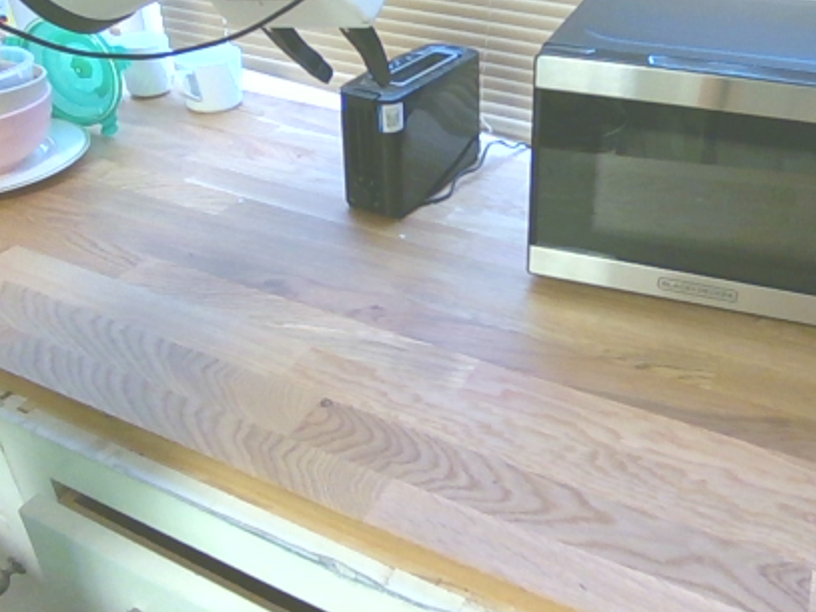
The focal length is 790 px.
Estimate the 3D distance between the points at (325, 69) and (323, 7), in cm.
14.4
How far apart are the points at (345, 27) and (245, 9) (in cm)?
10.9
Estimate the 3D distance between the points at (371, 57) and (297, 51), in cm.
9.6
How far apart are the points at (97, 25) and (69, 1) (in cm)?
3.3
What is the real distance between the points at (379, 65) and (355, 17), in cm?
8.6
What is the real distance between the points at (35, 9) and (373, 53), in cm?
29.5
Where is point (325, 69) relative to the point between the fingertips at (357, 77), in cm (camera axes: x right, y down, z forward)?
-3.7, -1.1, 1.4
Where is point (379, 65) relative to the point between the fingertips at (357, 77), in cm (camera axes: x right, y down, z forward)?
3.1, -0.3, -5.0
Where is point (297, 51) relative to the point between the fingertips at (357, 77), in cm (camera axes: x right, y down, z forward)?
-5.9, -2.3, -2.2
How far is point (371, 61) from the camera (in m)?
0.787
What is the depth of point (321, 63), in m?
0.854
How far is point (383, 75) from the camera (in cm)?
80.7
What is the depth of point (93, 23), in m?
0.616
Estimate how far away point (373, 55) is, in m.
0.783
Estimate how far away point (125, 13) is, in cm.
61.5
